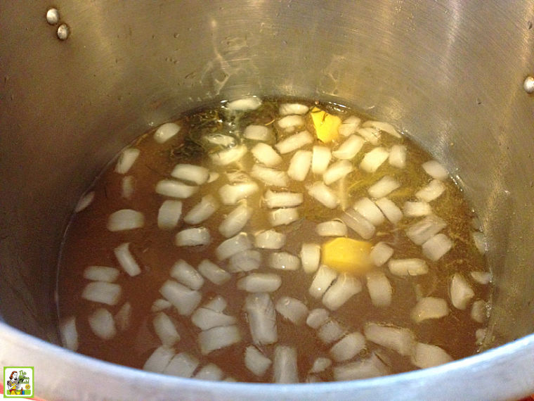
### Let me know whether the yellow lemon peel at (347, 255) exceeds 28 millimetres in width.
Yes

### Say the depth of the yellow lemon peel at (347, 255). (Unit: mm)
670 millimetres

